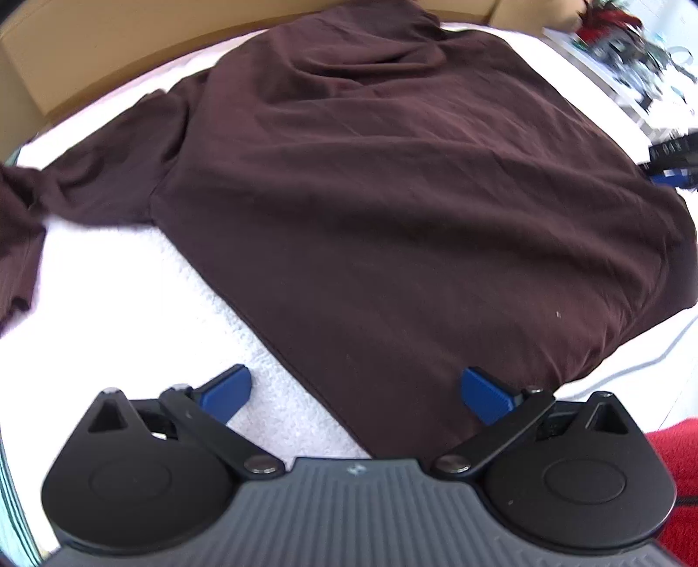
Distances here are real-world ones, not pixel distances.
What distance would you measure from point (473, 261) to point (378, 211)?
59mm

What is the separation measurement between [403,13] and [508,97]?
0.164 m

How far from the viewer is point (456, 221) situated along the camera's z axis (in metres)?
0.169

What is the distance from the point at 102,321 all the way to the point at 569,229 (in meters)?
0.295

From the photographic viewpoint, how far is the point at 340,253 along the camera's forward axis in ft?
0.557

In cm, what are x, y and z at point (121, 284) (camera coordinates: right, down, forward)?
(-14.2, -0.3, 16.0)

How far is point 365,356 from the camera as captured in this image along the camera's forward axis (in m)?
0.151

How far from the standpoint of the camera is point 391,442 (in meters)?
0.142

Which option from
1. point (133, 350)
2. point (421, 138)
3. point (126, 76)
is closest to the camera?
point (133, 350)

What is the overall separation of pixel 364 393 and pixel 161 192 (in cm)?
16.9

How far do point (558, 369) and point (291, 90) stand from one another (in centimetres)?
26.2

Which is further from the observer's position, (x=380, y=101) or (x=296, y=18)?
(x=296, y=18)

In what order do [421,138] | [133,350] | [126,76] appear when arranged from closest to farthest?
[133,350] → [421,138] → [126,76]

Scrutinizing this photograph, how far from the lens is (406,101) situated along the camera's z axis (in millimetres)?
211

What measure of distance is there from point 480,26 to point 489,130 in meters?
0.337

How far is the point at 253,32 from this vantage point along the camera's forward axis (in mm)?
279

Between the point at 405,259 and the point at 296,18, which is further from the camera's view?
the point at 296,18

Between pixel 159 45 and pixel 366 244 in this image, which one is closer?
pixel 366 244

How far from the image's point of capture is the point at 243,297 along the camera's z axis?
0.525 ft

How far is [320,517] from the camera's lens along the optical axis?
4.5cm

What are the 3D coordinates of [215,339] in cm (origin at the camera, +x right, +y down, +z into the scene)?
(-7.1, 2.5, 15.3)

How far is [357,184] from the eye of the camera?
17.0 cm

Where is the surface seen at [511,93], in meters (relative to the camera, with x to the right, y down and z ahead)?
(0.145, -0.181, 0.235)
